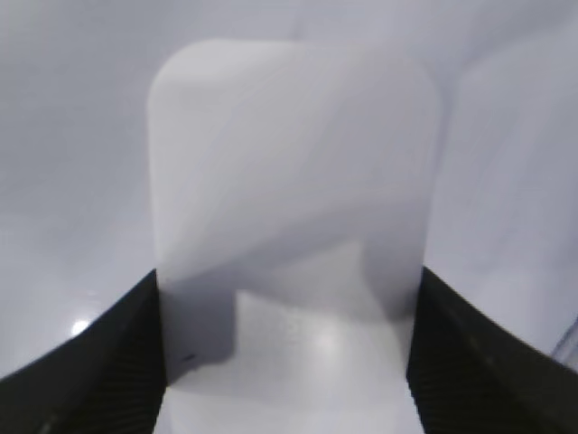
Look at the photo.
- What's the distance from my viewpoint to the board at (293, 181) (meters)? Leave out the unit.
= 0.095
- Check the distance from my fingertips to the eraser at (294, 208). Measure in meters. Leave out the unit.
= 0.034
- How should I move — left/right, up/down — so the gripper aims at the board at (293, 181) (meters)? Leave out the unit. Positive means right and down.
= [+0.001, -0.038]
